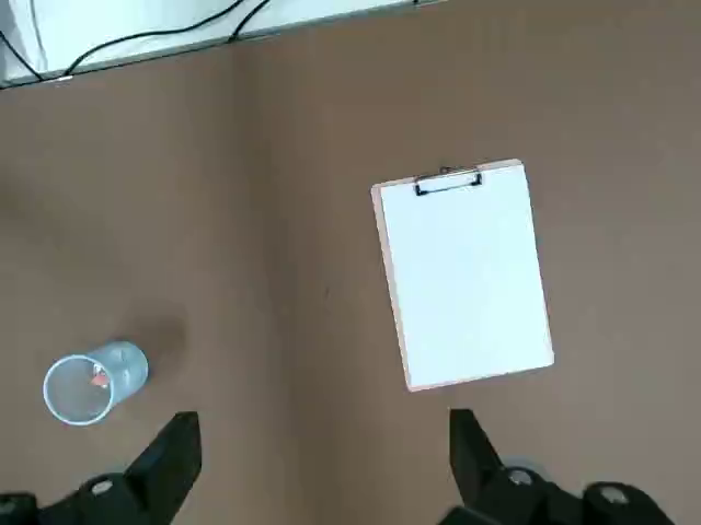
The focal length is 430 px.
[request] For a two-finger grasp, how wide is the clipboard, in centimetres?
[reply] 22.1 centimetres
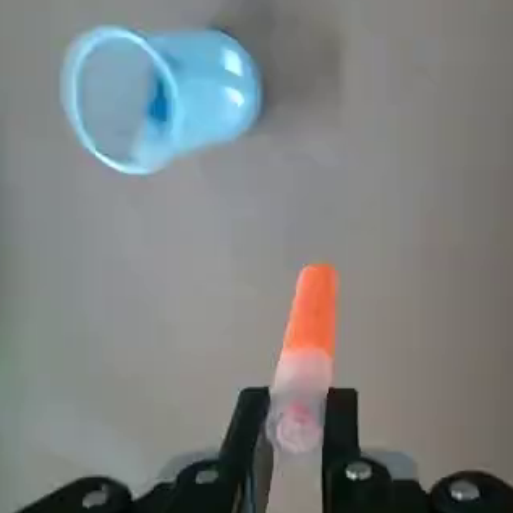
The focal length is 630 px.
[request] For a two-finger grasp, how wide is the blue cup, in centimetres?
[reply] 8.3 centimetres
